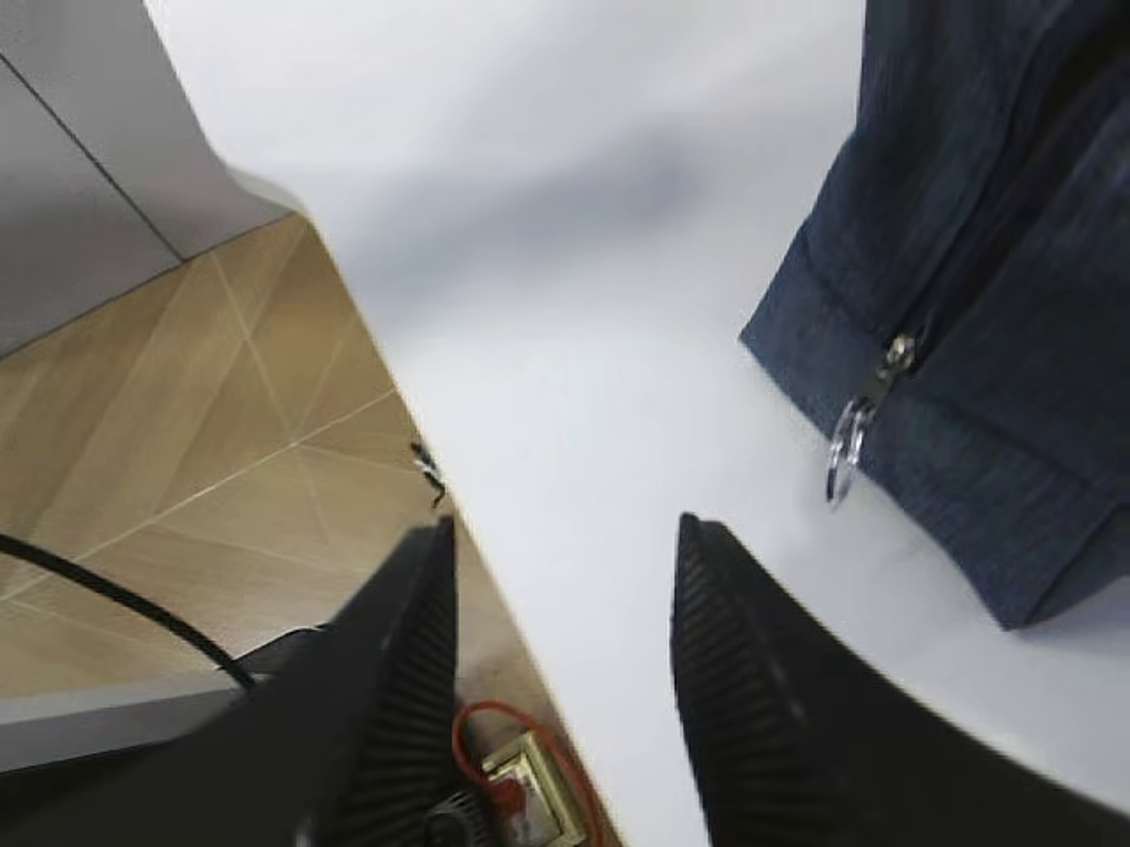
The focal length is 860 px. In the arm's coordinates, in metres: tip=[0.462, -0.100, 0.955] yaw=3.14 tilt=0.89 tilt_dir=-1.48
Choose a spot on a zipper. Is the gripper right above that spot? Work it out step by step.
Zipper: pixel (1077, 78)
Where the gripper would land: (611, 705)
Gap right in the image ≈ 0.085 m
Gap up in the image ≈ 0.075 m
Image right, in the arm's axes = (cos(yaw), sin(yaw)) = (cos(3.14), sin(3.14)) = (-1.000, 0.002)
Image up, in the arm's axes = (-sin(yaw), cos(yaw)) = (-0.002, -1.000)
Move = gap right × image right + gap up × image up = 0.085 × (-1.000, 0.002) + 0.075 × (-0.002, -1.000) = (-0.085, -0.075) m
Goal = tip + move = (0.462, -0.100) + (-0.085, -0.075) = (0.377, -0.175) m
Length of the move = √((-0.085)² + (-0.075)²) = 0.113 m
Lined up (within 0.02 m)? 0.113 ≥ 0.02, so no
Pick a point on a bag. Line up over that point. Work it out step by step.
Bag: pixel (943, 316)
Where the gripper would land: (611, 705)
Gap right in the image ≈ 0.078 m
Gap up in the image ≈ 0.064 m
Image right, in the arm's axes = (cos(yaw), sin(yaw)) = (cos(3.14), sin(3.14)) = (-1.000, 0.002)
Image up, in the arm's axes = (-sin(yaw), cos(yaw)) = (-0.002, -1.000)
Move = gap right × image right + gap up × image up = 0.078 × (-1.000, 0.002) + 0.064 × (-0.002, -1.000) = (-0.078, -0.064) m
Goal = tip + move = (0.462, -0.100) + (-0.078, -0.064) = (0.384, -0.164) m
Length of the move = √((-0.078)² + (-0.064)²) = 0.101 m
Already lined up (within 0.02 m)? 0.101 ≥ 0.02, so no
